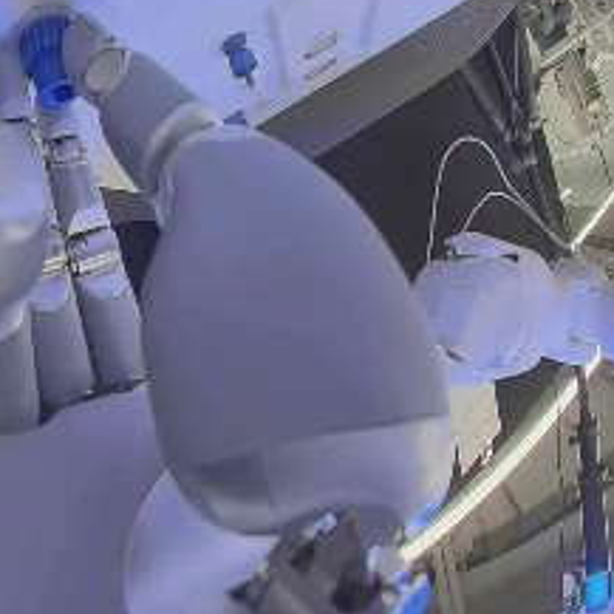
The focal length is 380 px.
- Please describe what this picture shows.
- A grey robotic hand holds a ribbed blue part near a white surface, with a white robotic device, cables and metal framework visible in the background.
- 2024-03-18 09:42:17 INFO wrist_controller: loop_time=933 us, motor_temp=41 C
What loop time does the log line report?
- 933 us
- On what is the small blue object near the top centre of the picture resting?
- A white surface
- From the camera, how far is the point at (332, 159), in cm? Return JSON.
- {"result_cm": 75.6}
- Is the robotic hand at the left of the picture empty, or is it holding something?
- It is holding something.
